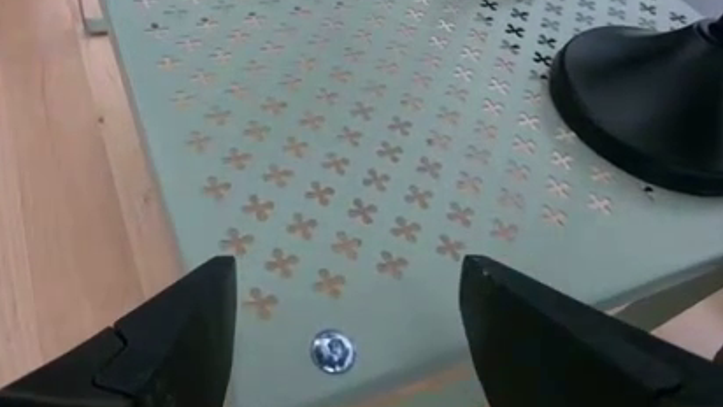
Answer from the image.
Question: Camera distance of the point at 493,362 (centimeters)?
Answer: roughly 9.6 cm

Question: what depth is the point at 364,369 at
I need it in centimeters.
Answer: roughly 11.5 cm

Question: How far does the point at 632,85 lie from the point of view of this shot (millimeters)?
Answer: roughly 169 mm

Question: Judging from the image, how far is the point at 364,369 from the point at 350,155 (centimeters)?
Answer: roughly 5.7 cm

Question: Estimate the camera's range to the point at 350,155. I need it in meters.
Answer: roughly 0.148 m

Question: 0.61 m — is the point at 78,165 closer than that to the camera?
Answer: yep

